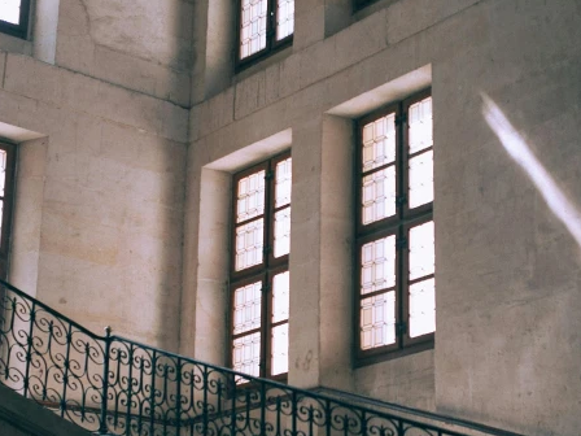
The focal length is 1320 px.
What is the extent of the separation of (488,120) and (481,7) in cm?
106

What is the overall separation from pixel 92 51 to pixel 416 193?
4.14 meters

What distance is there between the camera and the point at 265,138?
13.5m

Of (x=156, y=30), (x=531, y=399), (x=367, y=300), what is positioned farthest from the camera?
(x=156, y=30)

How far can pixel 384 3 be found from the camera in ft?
42.6

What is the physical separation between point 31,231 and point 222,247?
2051 mm

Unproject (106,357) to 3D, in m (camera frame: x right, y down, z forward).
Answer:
(-1.42, 1.08, 10.30)

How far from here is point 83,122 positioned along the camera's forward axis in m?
13.8

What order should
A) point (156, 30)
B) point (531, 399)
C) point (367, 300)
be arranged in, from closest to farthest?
1. point (531, 399)
2. point (367, 300)
3. point (156, 30)

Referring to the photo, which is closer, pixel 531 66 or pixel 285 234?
pixel 531 66

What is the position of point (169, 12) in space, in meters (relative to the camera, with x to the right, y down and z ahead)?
(-1.36, -2.31, 14.96)

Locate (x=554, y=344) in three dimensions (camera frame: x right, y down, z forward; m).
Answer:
(2.01, 0.96, 9.93)

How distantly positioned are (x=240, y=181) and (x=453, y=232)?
381 centimetres

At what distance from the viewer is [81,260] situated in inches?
527

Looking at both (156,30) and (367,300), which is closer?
(367,300)

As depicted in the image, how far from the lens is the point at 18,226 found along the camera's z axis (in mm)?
13382

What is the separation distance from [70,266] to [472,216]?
442 cm

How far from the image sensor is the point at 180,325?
45.8 feet

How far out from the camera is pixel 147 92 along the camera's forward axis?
47.5 ft

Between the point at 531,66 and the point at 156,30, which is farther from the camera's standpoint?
the point at 156,30

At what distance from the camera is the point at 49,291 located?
1305cm

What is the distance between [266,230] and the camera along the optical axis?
13.6m

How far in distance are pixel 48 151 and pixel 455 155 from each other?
4.44 m
